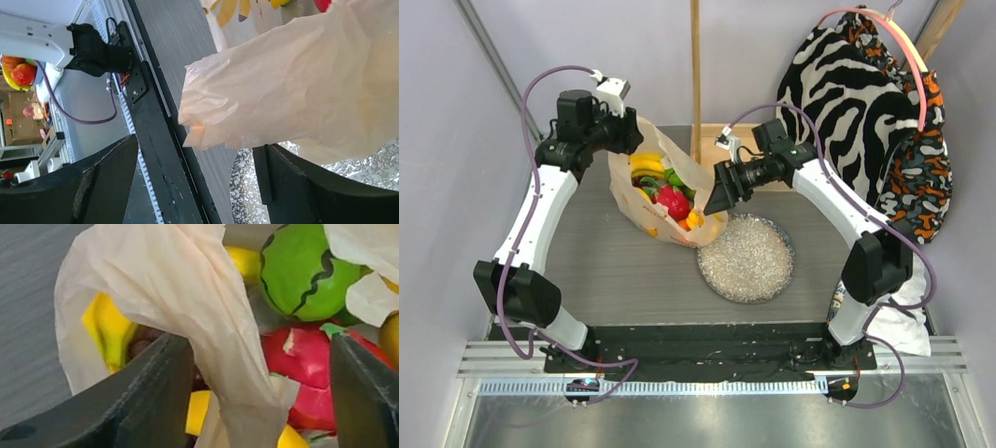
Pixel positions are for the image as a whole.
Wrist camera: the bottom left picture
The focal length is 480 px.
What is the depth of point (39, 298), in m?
0.45
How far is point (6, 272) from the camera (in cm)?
45.4
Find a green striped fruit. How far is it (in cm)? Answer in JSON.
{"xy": [306, 272], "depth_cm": 34.5}
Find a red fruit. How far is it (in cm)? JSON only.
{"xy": [299, 359], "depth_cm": 36.6}
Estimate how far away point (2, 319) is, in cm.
44.2
